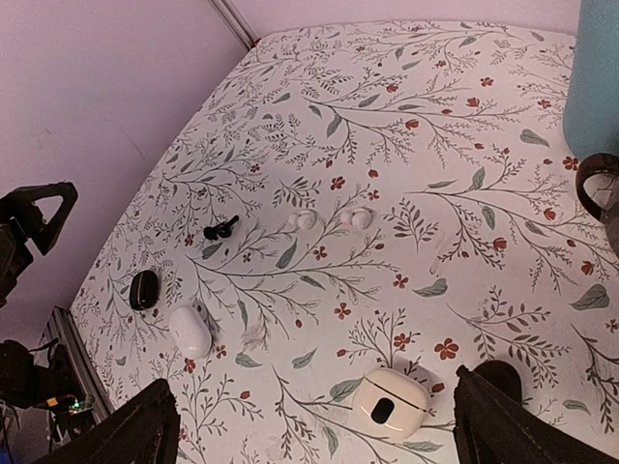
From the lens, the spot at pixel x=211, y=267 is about 36.7 centimeters away.
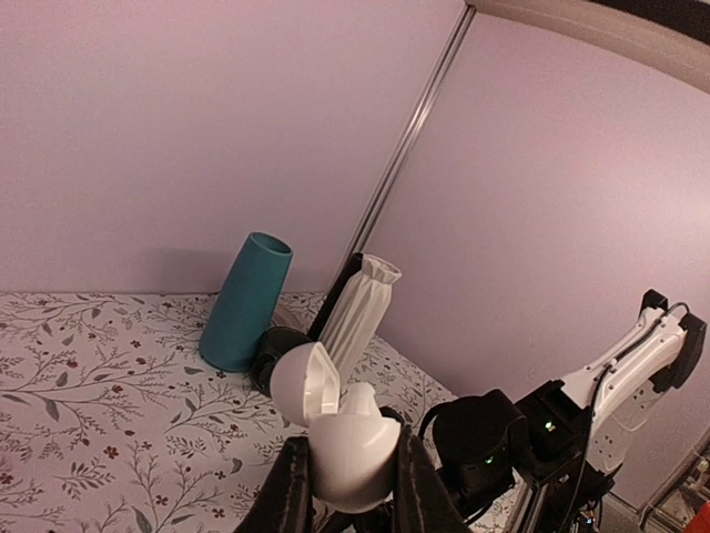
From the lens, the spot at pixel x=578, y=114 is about 73.0 centimeters away.
